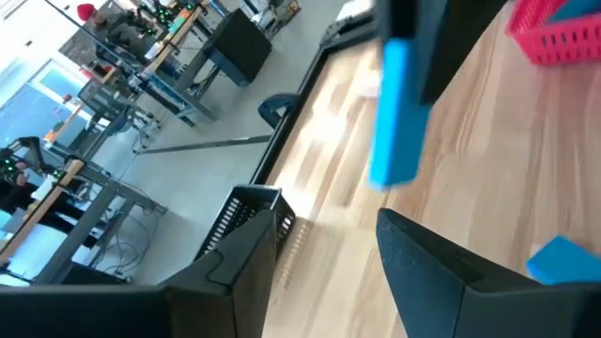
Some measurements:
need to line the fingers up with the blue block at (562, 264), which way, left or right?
right
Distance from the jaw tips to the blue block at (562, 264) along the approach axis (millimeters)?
60
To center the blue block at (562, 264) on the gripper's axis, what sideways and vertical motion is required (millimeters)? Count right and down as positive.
[151, 62]
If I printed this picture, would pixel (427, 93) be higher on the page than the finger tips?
yes
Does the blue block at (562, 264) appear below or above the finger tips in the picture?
below
